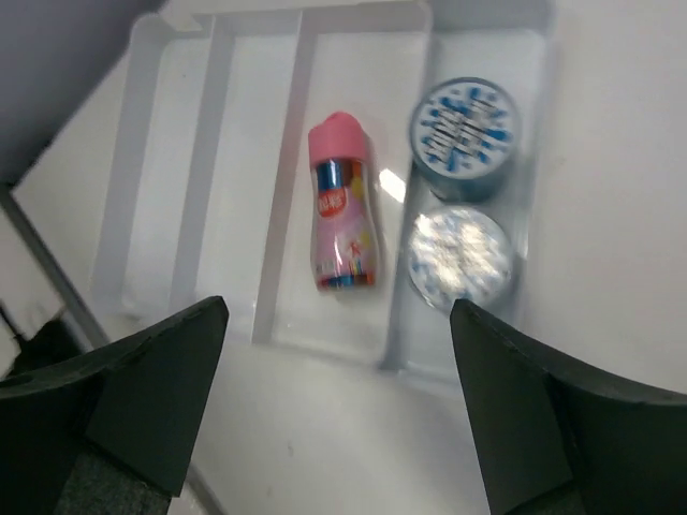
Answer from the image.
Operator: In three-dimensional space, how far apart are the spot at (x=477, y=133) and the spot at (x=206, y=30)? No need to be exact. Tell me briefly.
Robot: They're about 28 centimetres apart.
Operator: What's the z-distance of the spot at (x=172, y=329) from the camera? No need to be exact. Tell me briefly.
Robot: The camera is 11 centimetres from the spot at (x=172, y=329).
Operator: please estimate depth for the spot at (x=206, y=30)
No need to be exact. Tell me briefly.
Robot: I'd say 38 centimetres.
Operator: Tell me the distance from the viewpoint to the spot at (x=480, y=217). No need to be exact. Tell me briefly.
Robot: About 24 centimetres from the camera.
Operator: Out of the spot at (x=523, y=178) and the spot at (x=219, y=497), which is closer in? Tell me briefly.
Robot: The spot at (x=523, y=178) is closest.
